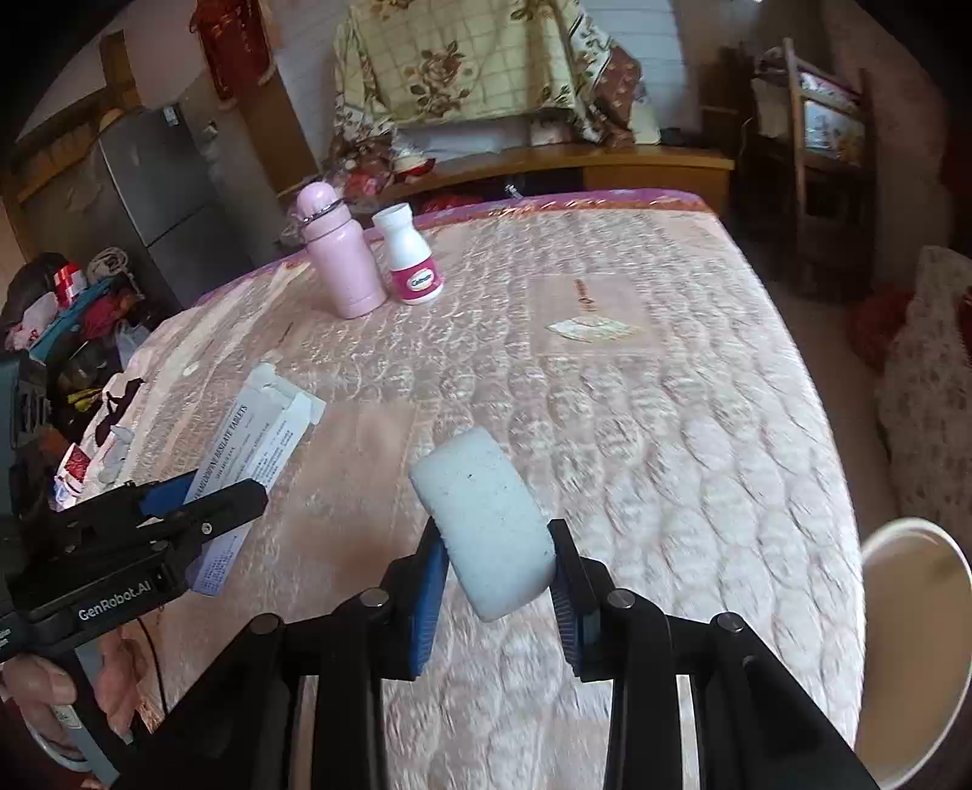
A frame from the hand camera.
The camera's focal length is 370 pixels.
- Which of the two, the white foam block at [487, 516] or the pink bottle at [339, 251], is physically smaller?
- The white foam block.
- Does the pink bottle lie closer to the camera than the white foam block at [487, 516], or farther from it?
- Farther.
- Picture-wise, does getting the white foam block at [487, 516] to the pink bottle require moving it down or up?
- Up.
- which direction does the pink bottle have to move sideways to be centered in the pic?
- Right.
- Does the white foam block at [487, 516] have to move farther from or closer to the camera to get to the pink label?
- Farther.
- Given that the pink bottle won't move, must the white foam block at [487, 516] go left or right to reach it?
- Left.
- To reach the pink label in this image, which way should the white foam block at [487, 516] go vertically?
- Up.
